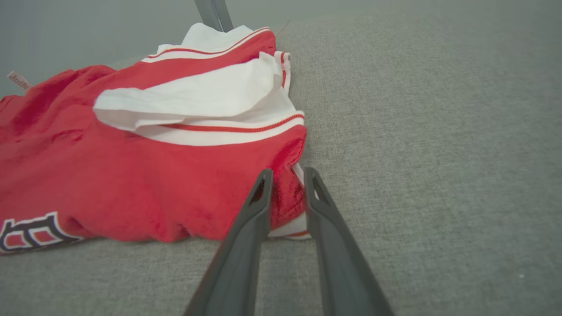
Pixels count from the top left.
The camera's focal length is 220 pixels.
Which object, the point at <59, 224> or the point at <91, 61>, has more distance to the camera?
point at <91, 61>

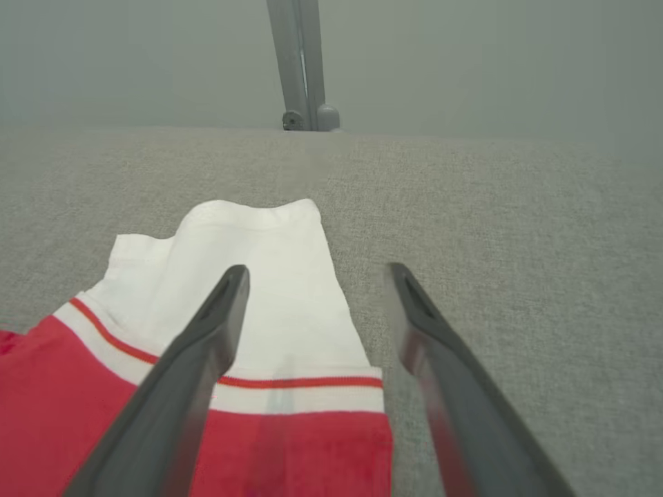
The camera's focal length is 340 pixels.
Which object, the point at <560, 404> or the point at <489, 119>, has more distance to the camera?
point at <489, 119>

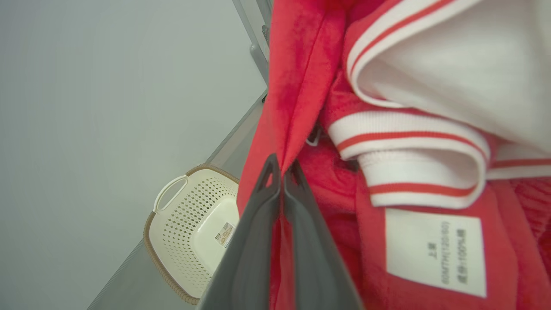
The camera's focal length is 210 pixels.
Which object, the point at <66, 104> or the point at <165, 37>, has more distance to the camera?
point at <165, 37>

